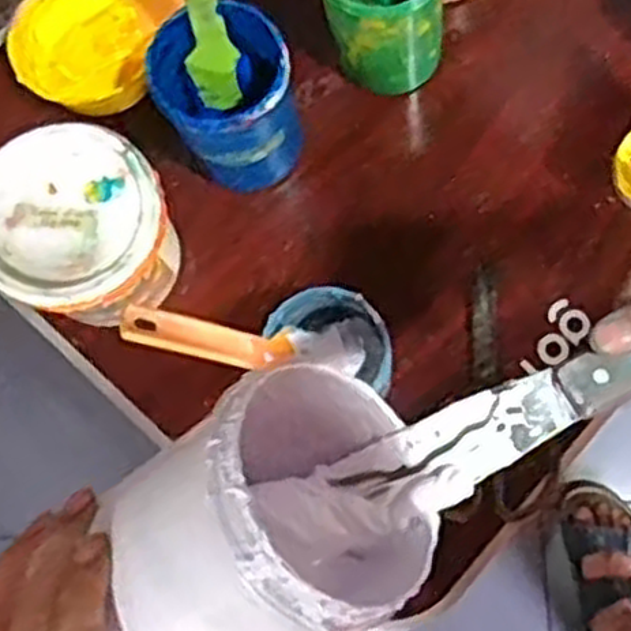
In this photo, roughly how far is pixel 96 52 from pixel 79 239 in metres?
0.189

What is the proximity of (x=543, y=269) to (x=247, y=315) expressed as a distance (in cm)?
25.2

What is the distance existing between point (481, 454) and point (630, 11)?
585 mm

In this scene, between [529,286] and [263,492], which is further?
[529,286]

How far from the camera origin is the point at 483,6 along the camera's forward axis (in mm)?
867

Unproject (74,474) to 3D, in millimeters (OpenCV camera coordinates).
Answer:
(-358, 237, 1542)

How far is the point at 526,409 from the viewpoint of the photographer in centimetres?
37.7

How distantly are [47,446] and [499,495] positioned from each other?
3.186 ft

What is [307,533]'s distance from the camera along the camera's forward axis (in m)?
0.362

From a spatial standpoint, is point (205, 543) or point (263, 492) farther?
point (263, 492)

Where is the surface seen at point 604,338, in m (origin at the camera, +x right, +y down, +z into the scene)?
(0.115, 0.009, 0.373)

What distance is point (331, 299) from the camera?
695 millimetres

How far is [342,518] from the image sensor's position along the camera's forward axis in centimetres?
37.0

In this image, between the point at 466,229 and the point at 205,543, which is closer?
the point at 205,543

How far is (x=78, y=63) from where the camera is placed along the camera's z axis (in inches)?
30.97

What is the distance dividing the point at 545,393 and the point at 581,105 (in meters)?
0.512

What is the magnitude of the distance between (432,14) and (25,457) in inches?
41.72

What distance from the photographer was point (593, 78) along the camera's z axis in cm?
82.1

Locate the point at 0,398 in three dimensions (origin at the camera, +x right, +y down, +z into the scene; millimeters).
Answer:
(-465, 120, 1534)

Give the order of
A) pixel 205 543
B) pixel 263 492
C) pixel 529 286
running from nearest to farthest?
pixel 205 543 → pixel 263 492 → pixel 529 286

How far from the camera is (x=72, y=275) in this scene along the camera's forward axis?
0.676m

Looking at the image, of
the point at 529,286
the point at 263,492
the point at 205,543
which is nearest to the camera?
the point at 205,543

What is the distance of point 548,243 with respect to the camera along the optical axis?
791 mm
